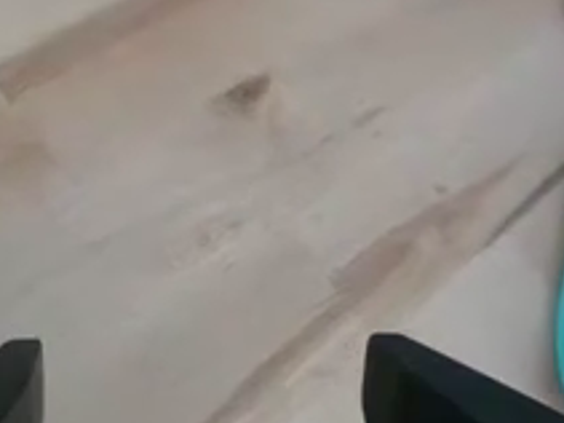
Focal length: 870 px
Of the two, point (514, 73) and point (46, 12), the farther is point (514, 73).
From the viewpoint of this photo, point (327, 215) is 27.2 cm away.
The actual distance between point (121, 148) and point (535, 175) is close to 14.3 cm.
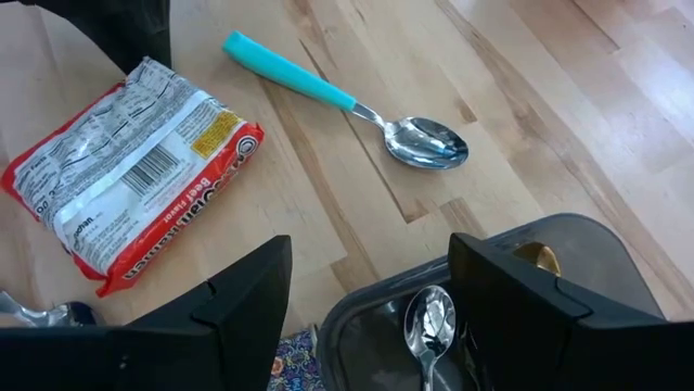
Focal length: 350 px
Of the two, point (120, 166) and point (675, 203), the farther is point (675, 203).
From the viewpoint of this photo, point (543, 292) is 6.8 cm away.
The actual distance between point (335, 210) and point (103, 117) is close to 16.0 cm.
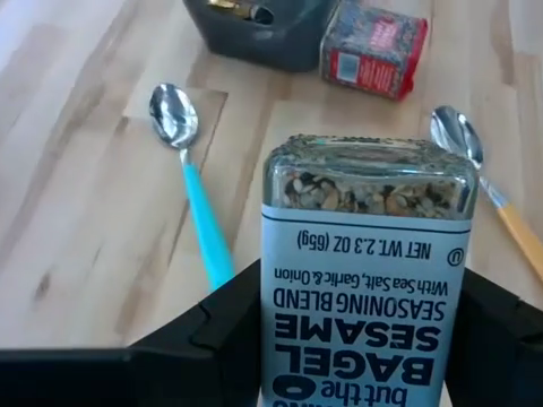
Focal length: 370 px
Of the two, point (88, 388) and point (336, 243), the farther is point (336, 243).
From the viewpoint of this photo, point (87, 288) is 27.6 cm away.
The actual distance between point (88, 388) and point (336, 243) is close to 4.5 cm.
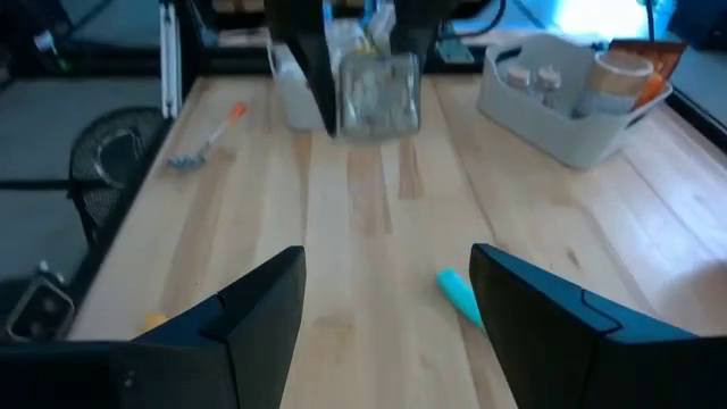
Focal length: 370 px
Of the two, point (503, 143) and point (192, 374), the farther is point (503, 143).
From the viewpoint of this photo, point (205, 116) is 51.1 cm away.
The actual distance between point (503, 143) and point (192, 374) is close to 49.2 cm.
